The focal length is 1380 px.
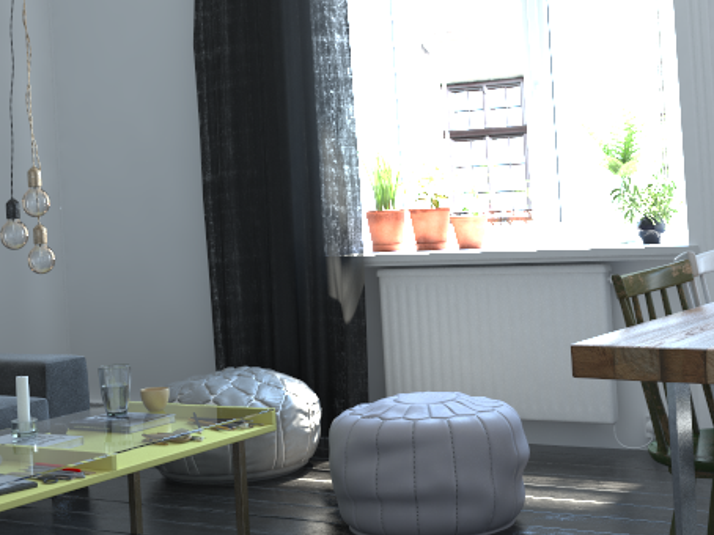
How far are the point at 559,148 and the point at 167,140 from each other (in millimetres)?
1784

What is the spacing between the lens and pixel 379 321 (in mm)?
5870

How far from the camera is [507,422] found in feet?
13.7

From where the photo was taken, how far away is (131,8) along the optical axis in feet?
20.8

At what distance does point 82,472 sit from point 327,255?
2.32 meters

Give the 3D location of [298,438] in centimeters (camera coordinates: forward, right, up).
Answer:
(513, -22, -62)

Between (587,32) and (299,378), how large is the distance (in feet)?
6.12

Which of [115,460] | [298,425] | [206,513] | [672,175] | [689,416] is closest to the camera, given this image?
[689,416]

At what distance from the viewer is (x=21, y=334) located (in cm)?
645

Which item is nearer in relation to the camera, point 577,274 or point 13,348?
point 577,274

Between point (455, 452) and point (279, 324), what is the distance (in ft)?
6.26

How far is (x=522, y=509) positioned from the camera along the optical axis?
4.45m

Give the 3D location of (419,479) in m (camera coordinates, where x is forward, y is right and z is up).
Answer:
(4.05, 0.18, -0.61)

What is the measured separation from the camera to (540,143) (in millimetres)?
5786

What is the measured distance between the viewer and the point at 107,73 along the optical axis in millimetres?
6452

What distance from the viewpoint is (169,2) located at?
622cm

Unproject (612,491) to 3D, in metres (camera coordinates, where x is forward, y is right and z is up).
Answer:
(4.62, 0.84, -0.73)

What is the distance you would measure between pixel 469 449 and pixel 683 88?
1.68 meters

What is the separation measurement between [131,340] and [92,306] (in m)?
0.29

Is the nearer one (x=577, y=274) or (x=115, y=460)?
(x=115, y=460)

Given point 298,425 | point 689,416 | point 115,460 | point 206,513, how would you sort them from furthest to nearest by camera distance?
1. point 298,425
2. point 206,513
3. point 115,460
4. point 689,416

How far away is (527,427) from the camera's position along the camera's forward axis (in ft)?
18.2
